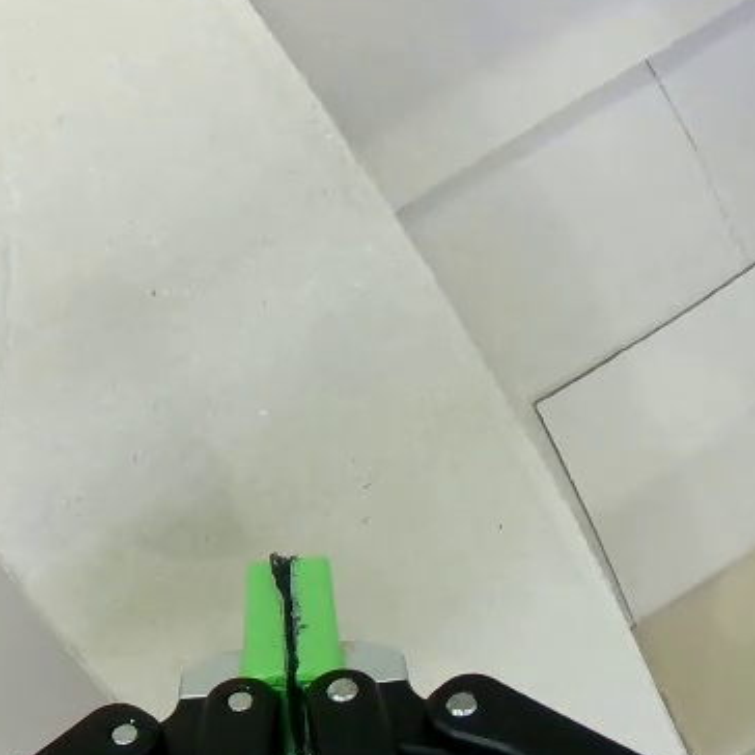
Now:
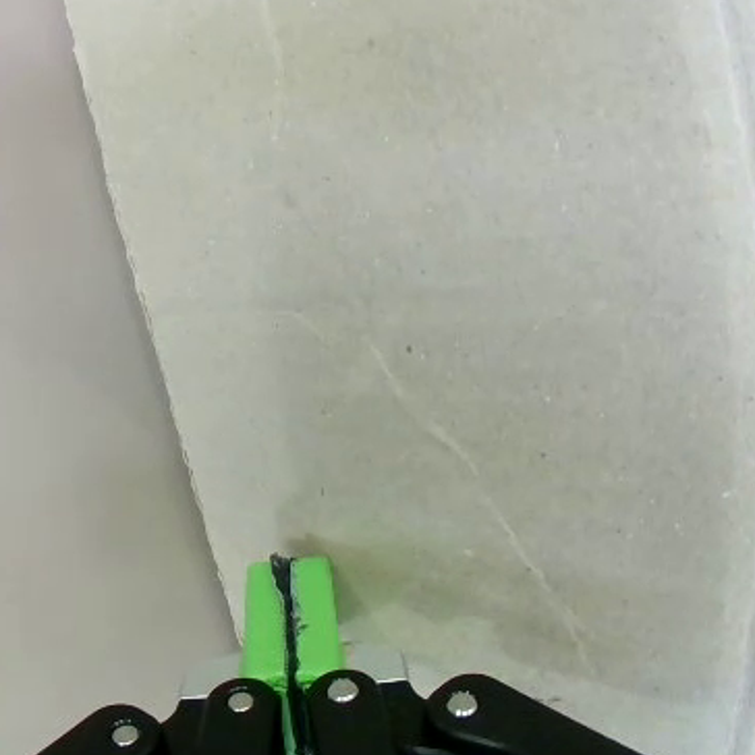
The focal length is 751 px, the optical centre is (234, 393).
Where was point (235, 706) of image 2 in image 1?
on the gripper
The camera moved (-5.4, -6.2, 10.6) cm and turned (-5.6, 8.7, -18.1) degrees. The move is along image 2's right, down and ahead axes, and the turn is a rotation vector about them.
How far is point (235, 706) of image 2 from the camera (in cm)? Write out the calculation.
Same point in image 1: it moves with the camera, so can't triangulate
Estimated depth ≈ 10.3 cm
